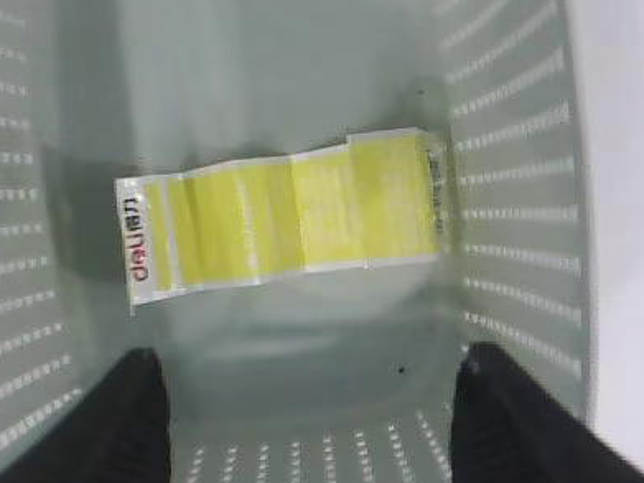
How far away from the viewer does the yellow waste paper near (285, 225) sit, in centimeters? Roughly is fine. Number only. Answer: 25
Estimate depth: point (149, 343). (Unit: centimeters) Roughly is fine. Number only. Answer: 26
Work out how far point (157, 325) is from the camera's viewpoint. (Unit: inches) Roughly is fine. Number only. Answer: 10
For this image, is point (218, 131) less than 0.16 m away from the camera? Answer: No
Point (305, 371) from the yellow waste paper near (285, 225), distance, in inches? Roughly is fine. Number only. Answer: 2
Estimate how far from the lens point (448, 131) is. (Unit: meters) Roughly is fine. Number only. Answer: 0.26
